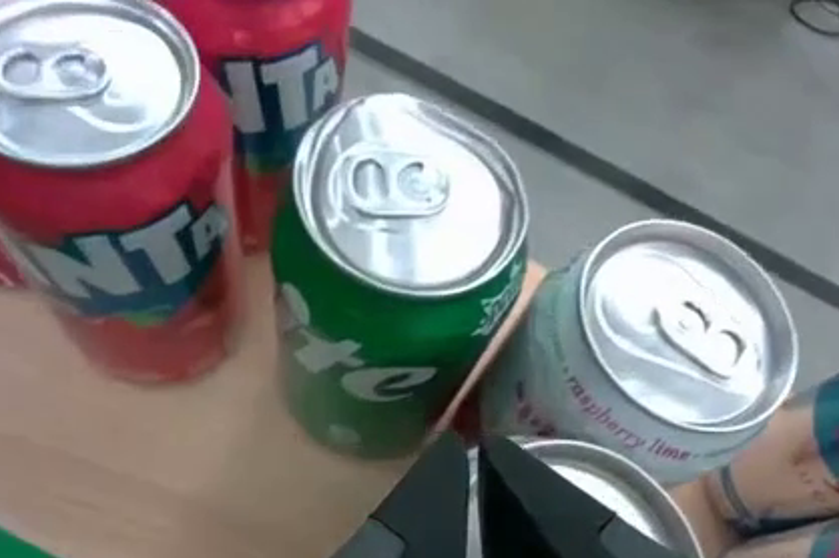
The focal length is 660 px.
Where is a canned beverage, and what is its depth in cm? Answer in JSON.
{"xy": [396, 253], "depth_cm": 14.0}
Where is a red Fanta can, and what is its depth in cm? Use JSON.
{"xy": [271, 43], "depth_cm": 17.4}
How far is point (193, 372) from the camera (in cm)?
23.3
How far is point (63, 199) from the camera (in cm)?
14.0
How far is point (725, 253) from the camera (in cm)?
16.0
